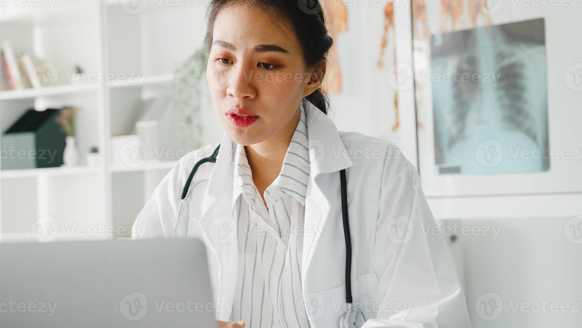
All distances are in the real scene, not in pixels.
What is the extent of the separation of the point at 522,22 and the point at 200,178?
1.32 metres

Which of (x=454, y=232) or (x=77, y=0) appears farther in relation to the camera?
(x=77, y=0)

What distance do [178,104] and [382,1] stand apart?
3.69 ft

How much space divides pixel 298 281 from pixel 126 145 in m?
1.60

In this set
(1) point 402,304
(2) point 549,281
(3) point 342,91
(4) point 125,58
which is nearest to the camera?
(1) point 402,304

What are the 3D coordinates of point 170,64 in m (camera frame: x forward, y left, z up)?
(2.71, 0.66, 0.54)

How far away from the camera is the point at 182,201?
51.7 inches

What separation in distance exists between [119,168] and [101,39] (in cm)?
66

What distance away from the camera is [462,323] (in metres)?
1.04

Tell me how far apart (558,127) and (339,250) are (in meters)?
1.07

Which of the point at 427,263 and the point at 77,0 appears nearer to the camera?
the point at 427,263

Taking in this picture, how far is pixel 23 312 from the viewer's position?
0.66 meters

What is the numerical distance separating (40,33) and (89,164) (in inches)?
36.7

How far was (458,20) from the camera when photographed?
6.37 ft

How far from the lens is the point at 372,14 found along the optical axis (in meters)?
2.11

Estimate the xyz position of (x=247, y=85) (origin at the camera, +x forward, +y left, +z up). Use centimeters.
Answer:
(116, 10, 18)

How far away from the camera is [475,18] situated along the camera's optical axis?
75.0 inches

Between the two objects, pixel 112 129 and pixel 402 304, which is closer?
pixel 402 304

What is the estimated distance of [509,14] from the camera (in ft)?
6.06

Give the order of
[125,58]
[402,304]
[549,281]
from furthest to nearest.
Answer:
[125,58]
[549,281]
[402,304]

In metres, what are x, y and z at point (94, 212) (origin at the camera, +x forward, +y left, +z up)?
(2.81, 1.11, -0.27)

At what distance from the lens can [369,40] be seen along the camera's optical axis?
2.12 meters

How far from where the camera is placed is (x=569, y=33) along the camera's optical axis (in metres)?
1.75
